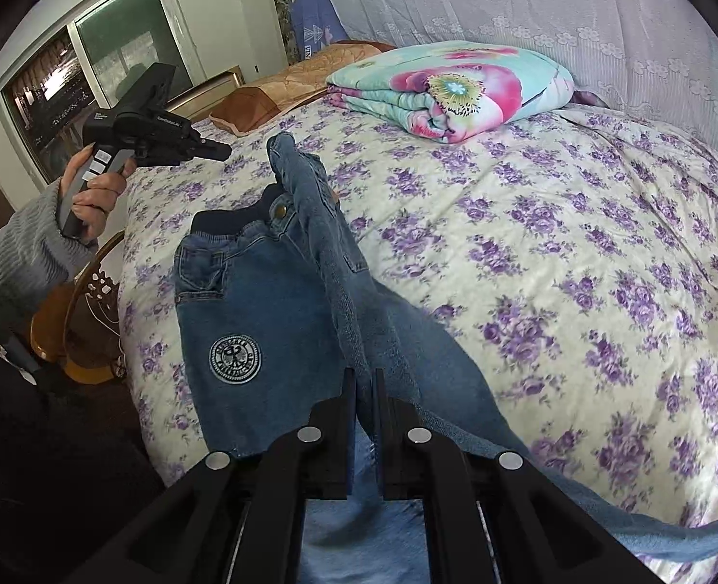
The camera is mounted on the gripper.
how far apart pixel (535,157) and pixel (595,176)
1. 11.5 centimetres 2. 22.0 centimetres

1

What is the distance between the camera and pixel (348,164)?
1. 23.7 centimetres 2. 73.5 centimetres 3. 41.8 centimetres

3

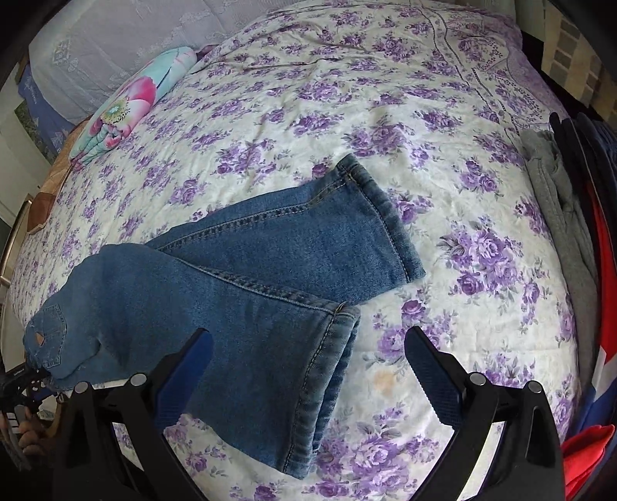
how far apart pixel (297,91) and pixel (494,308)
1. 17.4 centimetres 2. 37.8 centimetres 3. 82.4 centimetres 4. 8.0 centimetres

2

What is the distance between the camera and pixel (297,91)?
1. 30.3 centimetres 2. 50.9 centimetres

1

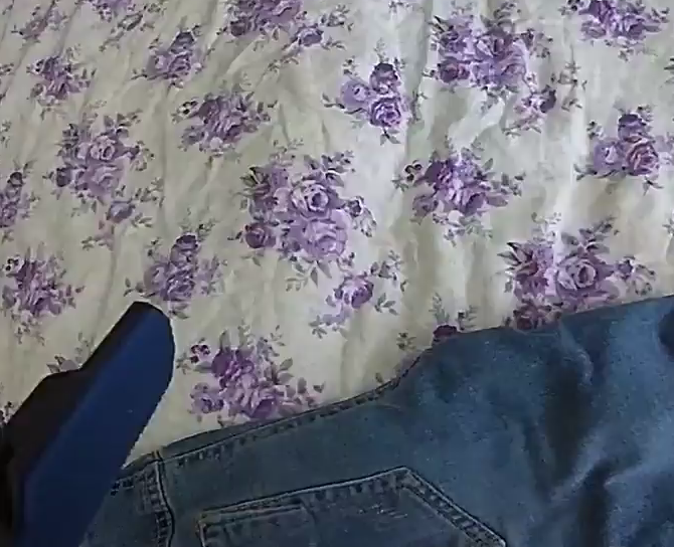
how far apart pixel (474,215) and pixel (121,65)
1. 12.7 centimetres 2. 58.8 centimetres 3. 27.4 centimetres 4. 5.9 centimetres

3

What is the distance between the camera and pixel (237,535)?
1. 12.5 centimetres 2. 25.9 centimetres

2

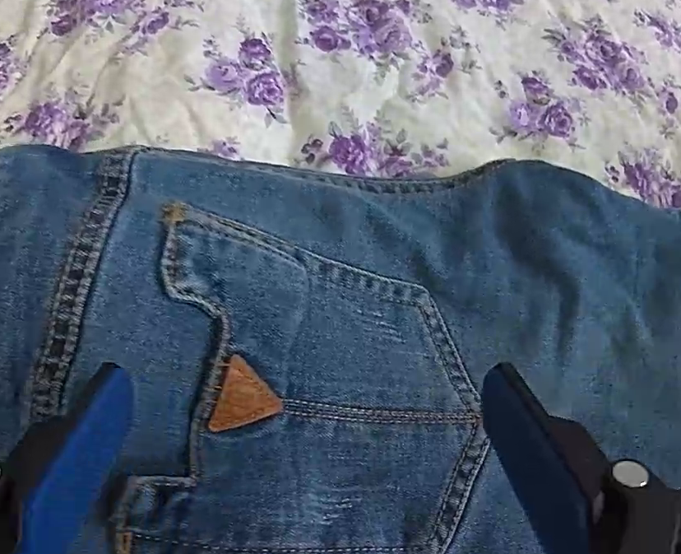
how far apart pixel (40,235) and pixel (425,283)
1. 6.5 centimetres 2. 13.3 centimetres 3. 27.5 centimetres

2

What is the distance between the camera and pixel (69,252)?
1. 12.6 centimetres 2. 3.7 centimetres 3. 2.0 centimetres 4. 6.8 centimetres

1

